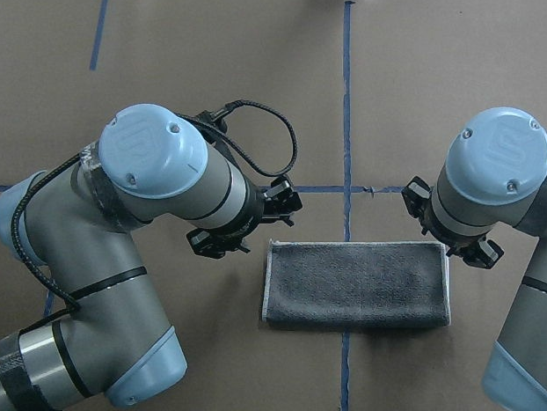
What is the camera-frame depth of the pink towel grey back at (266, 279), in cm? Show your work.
Opposite edges: (265, 320), (268, 238)
Real span ≈ 11.8 cm
Span in pixels = √((268 - 265)² + (320 - 238)²) = 82 px
Focal length ≈ 610 px
Depth = focal length · real span / span in pixels = 610 · 11.8 / 82 = 87.8 cm
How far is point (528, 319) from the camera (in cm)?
51.0
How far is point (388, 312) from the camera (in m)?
0.82
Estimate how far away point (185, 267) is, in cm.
85.3
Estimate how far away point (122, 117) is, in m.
0.50
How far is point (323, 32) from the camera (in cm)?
99.5
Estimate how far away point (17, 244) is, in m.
0.53
